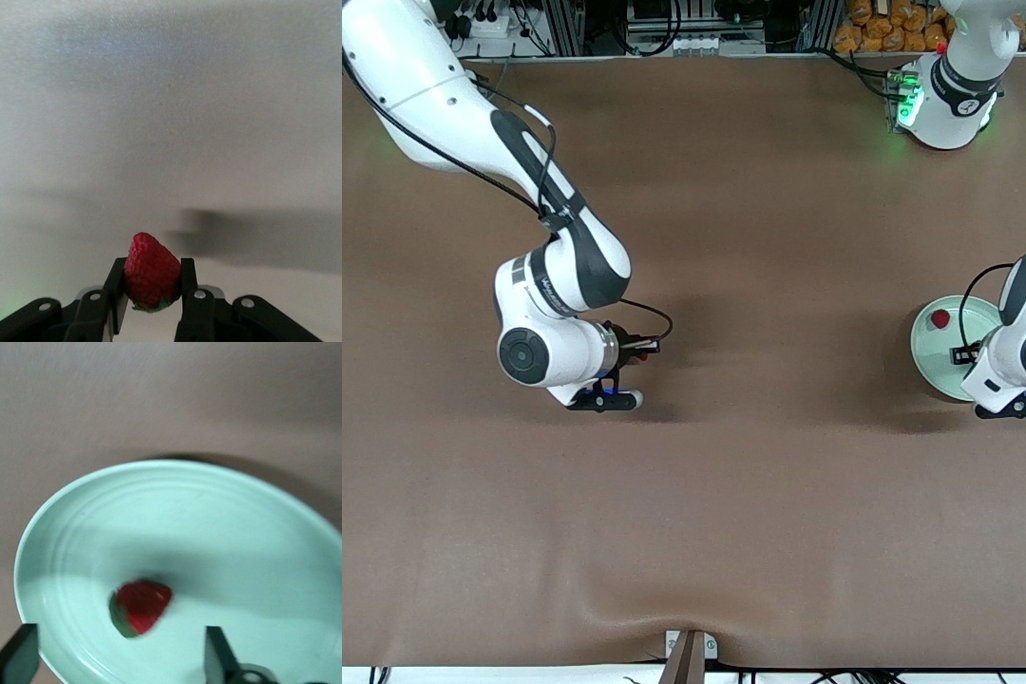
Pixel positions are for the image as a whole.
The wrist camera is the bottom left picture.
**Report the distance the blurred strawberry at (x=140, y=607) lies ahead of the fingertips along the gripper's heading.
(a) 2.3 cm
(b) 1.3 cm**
a

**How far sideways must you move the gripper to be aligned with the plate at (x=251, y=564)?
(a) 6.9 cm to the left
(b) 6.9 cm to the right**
b

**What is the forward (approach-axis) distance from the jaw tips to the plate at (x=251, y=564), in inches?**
0.7 in.

